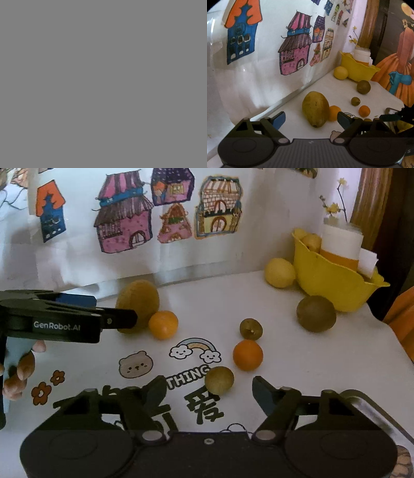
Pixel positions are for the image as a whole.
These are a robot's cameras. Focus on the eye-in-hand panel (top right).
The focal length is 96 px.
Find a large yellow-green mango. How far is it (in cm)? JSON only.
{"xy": [315, 108], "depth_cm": 16.1}
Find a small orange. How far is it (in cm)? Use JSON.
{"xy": [333, 113], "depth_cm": 18.8}
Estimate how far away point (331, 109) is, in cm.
19.2
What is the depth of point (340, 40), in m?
0.365
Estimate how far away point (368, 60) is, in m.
0.370
